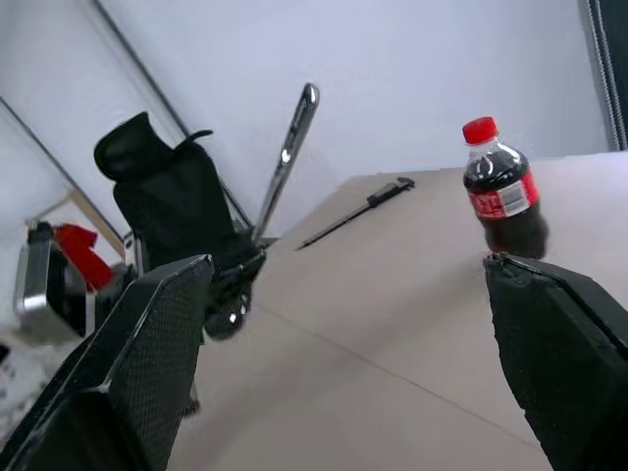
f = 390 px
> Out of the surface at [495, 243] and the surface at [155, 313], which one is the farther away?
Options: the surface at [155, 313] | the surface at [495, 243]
the surface at [495, 243]
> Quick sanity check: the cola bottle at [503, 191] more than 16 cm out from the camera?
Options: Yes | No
Yes
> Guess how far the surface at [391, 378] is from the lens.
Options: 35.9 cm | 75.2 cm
35.9 cm
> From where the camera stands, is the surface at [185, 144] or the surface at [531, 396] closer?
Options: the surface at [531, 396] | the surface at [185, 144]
the surface at [531, 396]
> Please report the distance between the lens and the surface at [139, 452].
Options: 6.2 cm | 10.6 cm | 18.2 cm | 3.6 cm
6.2 cm
